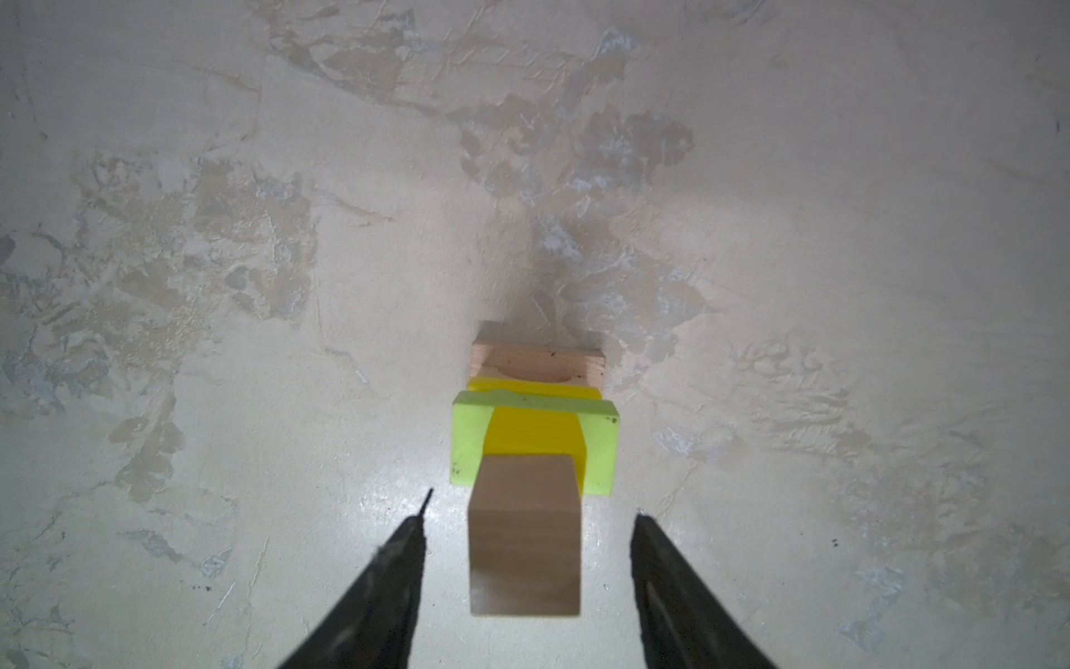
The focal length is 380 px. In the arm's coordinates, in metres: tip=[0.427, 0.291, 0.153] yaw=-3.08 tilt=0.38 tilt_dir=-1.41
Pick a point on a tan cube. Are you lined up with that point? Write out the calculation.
Tan cube: pixel (525, 556)
Where the gripper would land: (524, 545)
Error right in the image ~ 0.001 m
Error up in the image ~ 0.003 m
Image right, in the arm's axes = (cos(yaw), sin(yaw)) = (cos(-3.08), sin(-3.08)) = (-0.998, -0.062)
Image up, in the arm's axes = (-sin(yaw), cos(yaw)) = (0.062, -0.998)
Move = error right * image right + error up * image up = 0.001 * (-0.998, -0.062) + 0.003 * (0.062, -0.998) = (-0.001, -0.003) m
Goal = tip + move = (0.427, 0.291) + (-0.001, -0.003) = (0.426, 0.288) m
Distance to move = sqrt((-0.001)**2 + (-0.003)**2) = 0.003 m
Lined up (within 0.02 m)? 0.003 < 0.02, so yes
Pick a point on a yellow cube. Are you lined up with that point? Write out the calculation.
Yellow cube: pixel (533, 430)
Where the gripper would land: (524, 545)
Error right in the image ~ 0.002 m
Error up in the image ~ 0.017 m
Image right, in the arm's axes = (cos(yaw), sin(yaw)) = (cos(-3.08), sin(-3.08)) = (-0.998, -0.062)
Image up, in the arm's axes = (-sin(yaw), cos(yaw)) = (0.062, -0.998)
Move = error right * image right + error up * image up = 0.002 * (-0.998, -0.062) + 0.017 * (0.062, -0.998) = (-0.001, -0.017) m
Goal = tip + move = (0.427, 0.291) + (-0.001, -0.017) = (0.426, 0.274) m
Distance to move = sqrt((-0.001)**2 + (-0.017)**2) = 0.017 m
Lined up (within 0.02 m)? 0.017 < 0.02, so yes
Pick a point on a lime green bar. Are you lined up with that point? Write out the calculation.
Lime green bar: pixel (469, 441)
Where the gripper would land: (524, 545)
Error right in the image ~ -0.022 m
Error up in the image ~ 0.008 m
Image right, in the arm's axes = (cos(yaw), sin(yaw)) = (cos(-3.08), sin(-3.08)) = (-0.998, -0.062)
Image up, in the arm's axes = (-sin(yaw), cos(yaw)) = (0.062, -0.998)
Move = error right * image right + error up * image up = -0.022 * (-0.998, -0.062) + 0.008 * (0.062, -0.998) = (0.022, -0.007) m
Goal = tip + move = (0.427, 0.291) + (0.022, -0.007) = (0.449, 0.284) m
Distance to move = sqrt(0.022**2 + (-0.007)**2) = 0.023 m
Lined up (within 0.02 m)? 0.023 >= 0.02, so no
